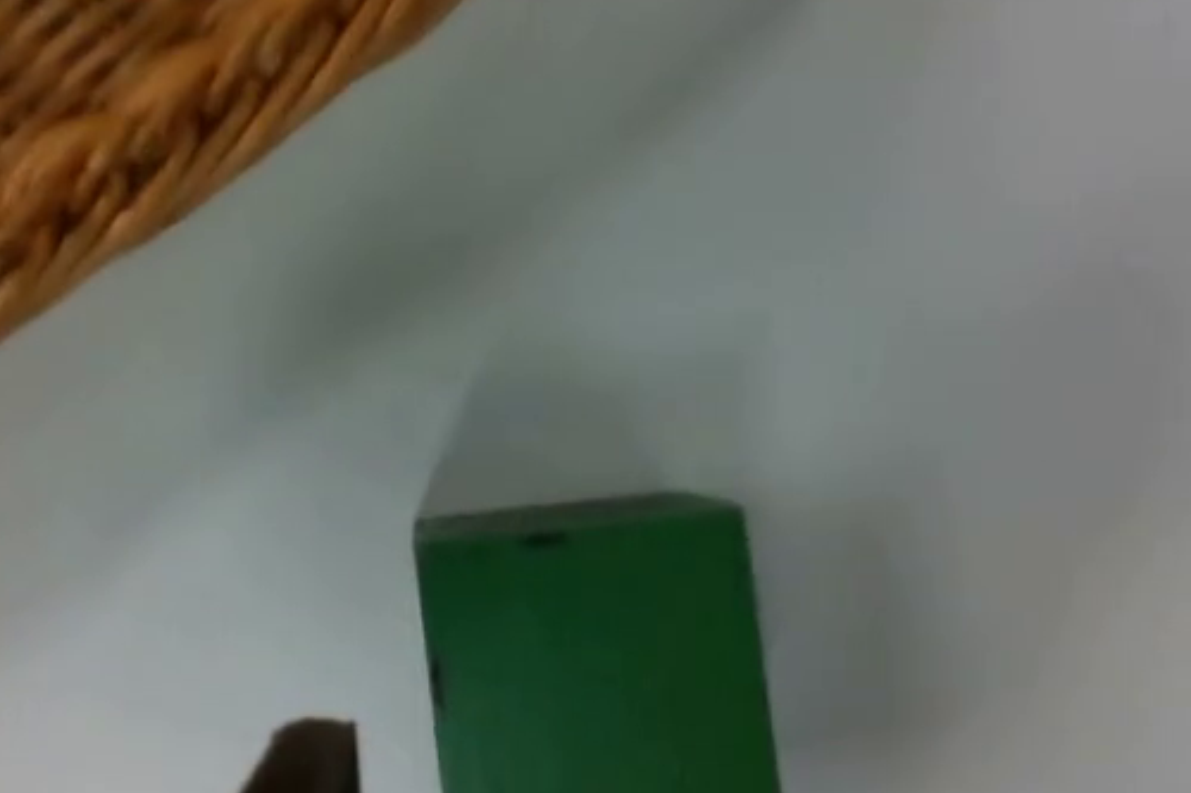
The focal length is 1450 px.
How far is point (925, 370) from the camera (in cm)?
25.9
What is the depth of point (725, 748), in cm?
20.8
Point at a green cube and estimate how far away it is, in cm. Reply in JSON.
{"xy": [601, 682], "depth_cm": 20.8}
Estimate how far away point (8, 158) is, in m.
0.243
